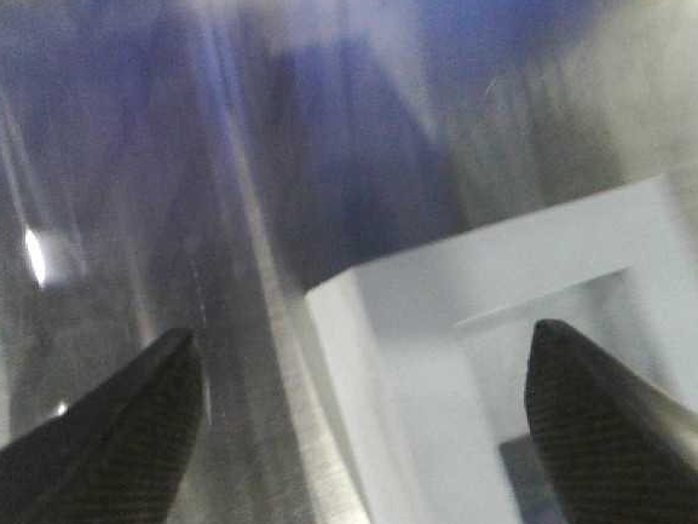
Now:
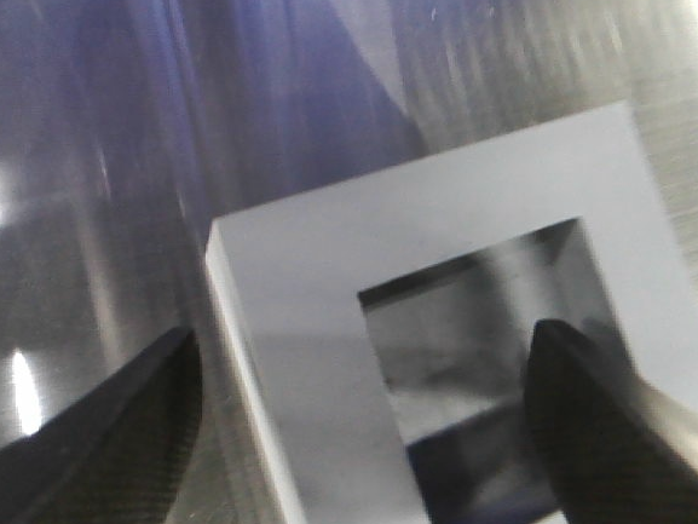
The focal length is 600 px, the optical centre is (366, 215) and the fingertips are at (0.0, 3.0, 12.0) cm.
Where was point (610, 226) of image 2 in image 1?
[652, 276]
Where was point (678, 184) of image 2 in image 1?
out of view
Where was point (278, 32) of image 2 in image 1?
[338, 111]
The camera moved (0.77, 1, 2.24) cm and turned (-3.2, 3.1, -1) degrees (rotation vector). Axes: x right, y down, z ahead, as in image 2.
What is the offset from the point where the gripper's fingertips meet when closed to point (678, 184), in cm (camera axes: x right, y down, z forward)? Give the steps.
Same point in image 1: out of view, so can't triangulate
Depth by eye ≈ 24.0 cm
Right of the camera ≈ 12.3 cm
Down from the camera ≈ -1.2 cm
From the fingertips = (right, down, depth) - fingertips = (12.3, -1.2, 24.0) - (0.0, 3.0, 12.0) = (12.3, -4.2, 12.0) cm
Would the fingertips close on that exact spot? no
